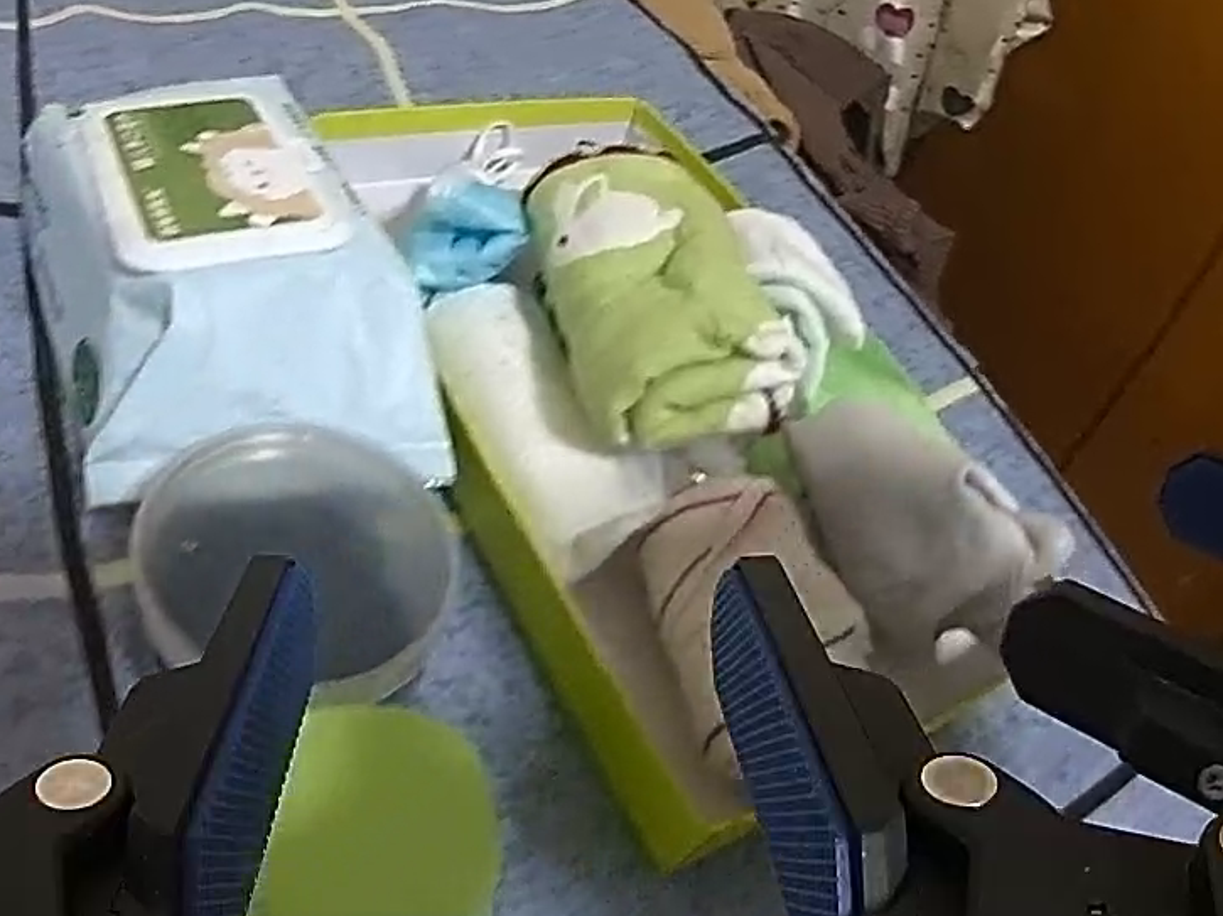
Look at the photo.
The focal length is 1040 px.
1. Let me know whether the green towel seen at (675,339) exceeds 0.02 m in width.
[A] Yes
[B] No
A
2. I want to know how far the green towel seen at (675,339) is from the camera.
[A] 0.256 m
[B] 0.556 m
A
3. For this image, determine the depth of the green-rimmed box seen at (618,705).
[A] 0.476 m
[B] 0.230 m
B
